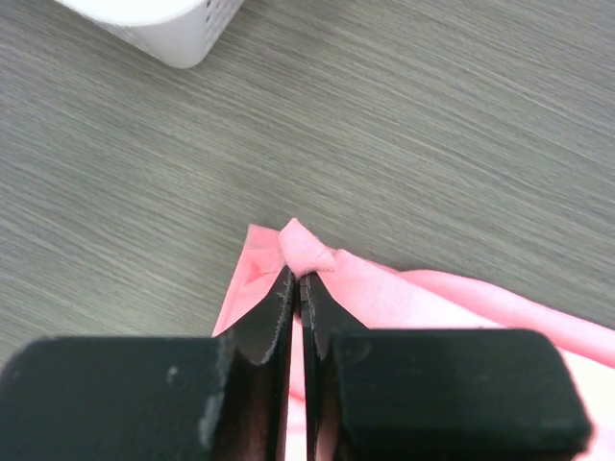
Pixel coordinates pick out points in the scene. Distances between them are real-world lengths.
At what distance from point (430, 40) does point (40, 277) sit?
30.5 cm

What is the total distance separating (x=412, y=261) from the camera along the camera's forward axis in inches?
9.67

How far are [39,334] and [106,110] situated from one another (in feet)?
0.473

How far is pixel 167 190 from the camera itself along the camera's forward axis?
23.9cm

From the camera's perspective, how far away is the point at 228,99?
0.829 ft

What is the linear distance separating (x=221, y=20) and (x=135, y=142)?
0.094 meters

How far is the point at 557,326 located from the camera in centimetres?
24.2

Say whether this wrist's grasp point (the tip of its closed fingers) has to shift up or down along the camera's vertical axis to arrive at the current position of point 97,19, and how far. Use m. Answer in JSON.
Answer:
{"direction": "up", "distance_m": 0.101}

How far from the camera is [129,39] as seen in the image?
219 millimetres

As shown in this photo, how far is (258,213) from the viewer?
242 millimetres

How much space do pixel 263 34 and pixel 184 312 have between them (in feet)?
0.642

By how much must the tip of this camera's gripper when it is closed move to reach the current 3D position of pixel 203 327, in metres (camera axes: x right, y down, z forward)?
(-0.060, 0.039, 0.079)

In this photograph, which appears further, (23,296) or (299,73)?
(299,73)

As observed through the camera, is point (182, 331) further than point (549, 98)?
No

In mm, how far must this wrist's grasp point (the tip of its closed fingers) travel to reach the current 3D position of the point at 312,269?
6

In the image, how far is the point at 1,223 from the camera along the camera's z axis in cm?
22.7

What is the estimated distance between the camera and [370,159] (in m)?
0.254

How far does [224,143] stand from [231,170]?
0.019 m

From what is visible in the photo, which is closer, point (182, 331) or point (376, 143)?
point (182, 331)

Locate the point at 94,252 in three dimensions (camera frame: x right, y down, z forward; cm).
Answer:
(-13.1, 1.2, 23.0)

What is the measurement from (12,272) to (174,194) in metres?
0.105

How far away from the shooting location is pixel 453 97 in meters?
0.267

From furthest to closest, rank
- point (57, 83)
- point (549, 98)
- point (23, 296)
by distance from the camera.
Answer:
point (549, 98)
point (57, 83)
point (23, 296)

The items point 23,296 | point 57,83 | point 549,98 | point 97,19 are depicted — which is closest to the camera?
point 97,19

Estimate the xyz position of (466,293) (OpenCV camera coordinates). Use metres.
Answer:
(0.100, 0.039, 0.238)

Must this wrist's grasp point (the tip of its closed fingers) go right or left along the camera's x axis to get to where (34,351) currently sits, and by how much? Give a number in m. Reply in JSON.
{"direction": "left", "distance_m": 0.021}

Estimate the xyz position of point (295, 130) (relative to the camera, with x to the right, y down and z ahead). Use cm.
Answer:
(-0.9, -6.9, 25.3)
